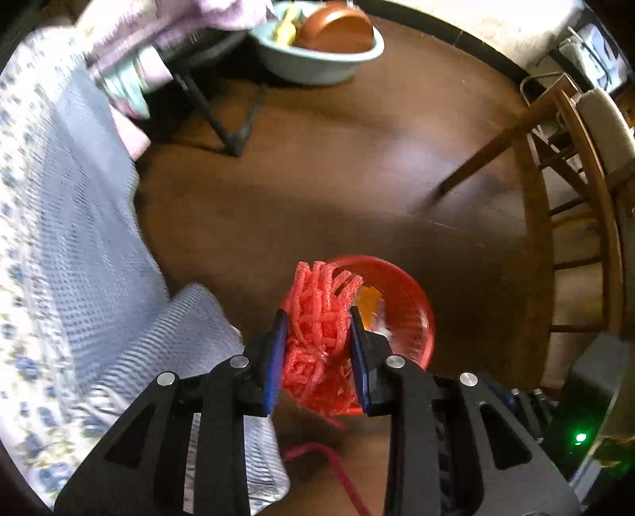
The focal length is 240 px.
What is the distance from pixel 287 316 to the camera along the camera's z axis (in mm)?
107

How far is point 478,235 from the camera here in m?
0.552

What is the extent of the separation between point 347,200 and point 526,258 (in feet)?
2.000

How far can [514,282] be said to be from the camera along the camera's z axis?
1.782 ft

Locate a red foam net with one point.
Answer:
[318, 312]

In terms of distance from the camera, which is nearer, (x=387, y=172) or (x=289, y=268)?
(x=289, y=268)

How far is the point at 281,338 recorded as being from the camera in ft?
0.300

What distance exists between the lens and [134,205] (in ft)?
1.534

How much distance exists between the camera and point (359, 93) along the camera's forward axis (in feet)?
1.950

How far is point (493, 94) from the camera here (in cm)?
71.9

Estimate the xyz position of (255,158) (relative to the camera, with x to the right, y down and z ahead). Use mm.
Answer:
(-144, -222, 520)

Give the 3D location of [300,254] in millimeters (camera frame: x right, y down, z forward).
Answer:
(-36, -1, 491)

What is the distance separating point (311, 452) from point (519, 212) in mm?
900

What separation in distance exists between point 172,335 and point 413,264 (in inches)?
18.96

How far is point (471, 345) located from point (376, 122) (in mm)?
636

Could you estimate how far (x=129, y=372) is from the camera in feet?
0.378

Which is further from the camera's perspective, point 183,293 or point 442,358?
point 442,358

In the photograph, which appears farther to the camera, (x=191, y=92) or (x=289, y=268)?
(x=289, y=268)
